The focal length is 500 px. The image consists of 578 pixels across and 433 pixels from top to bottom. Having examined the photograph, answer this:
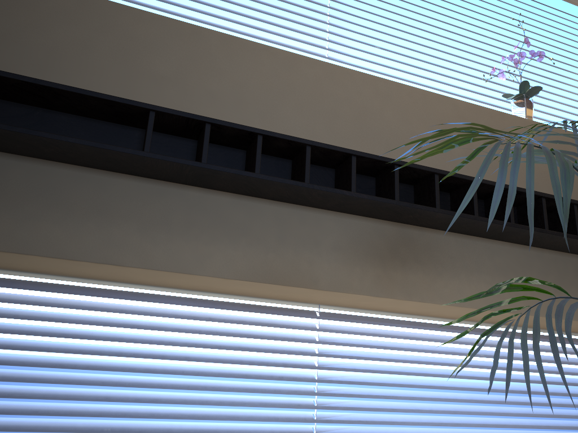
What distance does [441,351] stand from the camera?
2.68m

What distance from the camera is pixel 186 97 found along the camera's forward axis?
84.7 inches

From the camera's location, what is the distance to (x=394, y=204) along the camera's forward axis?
214 cm

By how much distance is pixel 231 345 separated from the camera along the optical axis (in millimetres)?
2294

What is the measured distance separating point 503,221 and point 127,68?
71.1 inches

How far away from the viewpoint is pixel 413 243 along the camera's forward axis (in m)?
2.37

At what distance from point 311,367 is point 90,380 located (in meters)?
0.99

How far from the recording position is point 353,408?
241cm

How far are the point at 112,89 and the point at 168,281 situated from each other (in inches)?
32.5

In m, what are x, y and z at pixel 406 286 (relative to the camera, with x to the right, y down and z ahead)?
(0.54, 0.26, 2.30)

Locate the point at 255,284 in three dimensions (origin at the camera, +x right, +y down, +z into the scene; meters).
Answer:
(-0.14, 0.23, 2.09)

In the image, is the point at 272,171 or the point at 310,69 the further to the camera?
the point at 310,69

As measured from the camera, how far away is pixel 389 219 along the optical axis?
233cm

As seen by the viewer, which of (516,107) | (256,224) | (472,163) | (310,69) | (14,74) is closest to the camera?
(14,74)

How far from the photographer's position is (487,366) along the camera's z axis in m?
2.76

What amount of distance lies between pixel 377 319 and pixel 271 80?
1318mm

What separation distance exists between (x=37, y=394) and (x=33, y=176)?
0.86 metres

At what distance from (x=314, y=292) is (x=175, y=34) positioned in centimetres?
129

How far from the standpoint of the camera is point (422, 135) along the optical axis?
8.43 feet

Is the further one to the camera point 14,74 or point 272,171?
point 272,171

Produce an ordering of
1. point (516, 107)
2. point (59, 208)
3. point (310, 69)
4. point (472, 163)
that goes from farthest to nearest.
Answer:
point (516, 107), point (472, 163), point (310, 69), point (59, 208)

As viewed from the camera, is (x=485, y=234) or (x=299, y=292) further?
(x=485, y=234)

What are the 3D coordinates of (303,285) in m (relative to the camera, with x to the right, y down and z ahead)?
(0.06, 0.24, 2.11)
